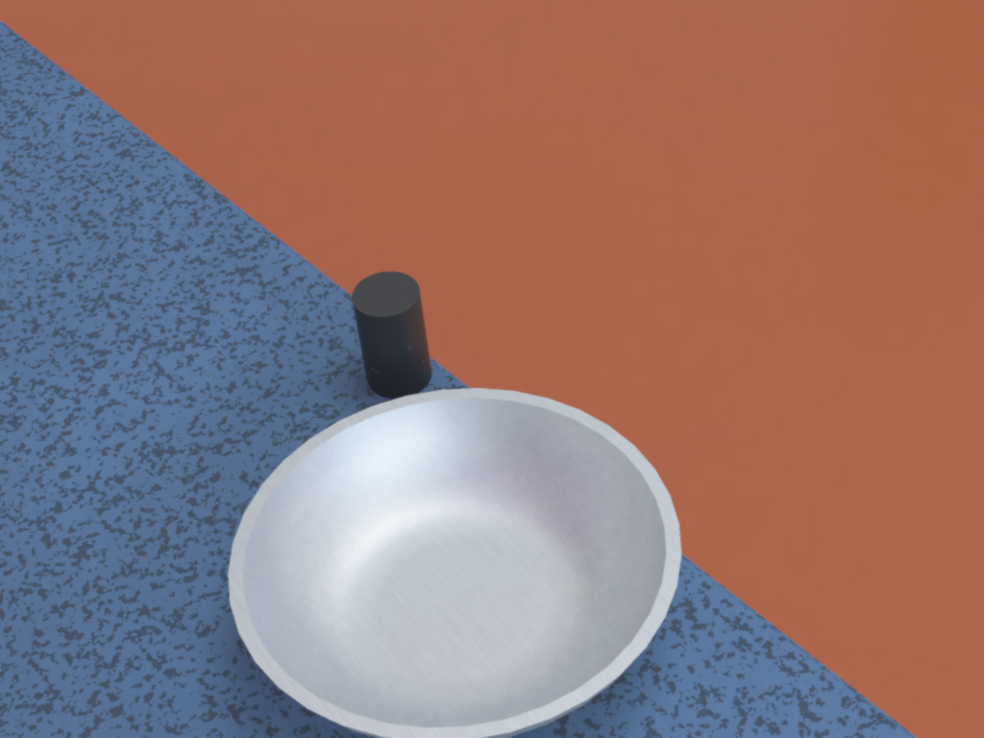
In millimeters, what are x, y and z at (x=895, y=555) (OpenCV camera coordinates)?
(268, 124, 1148)

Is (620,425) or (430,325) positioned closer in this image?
(620,425)

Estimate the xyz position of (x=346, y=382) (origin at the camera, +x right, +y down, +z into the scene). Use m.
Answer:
(-0.035, 0.003, 0.418)

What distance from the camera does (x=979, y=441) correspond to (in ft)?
3.984

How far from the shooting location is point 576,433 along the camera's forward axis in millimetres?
372

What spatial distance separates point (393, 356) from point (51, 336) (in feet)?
0.316

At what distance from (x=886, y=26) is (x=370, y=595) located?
1.334 meters

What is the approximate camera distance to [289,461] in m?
0.369

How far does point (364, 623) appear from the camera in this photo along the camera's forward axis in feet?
1.180

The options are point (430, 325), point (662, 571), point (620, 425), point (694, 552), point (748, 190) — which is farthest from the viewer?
point (748, 190)

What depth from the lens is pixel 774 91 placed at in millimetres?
1531

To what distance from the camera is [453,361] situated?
1316mm

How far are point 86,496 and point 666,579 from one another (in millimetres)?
141

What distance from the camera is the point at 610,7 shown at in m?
1.649

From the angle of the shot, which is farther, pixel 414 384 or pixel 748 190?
pixel 748 190

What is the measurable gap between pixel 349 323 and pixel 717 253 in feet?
3.202

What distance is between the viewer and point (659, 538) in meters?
0.348
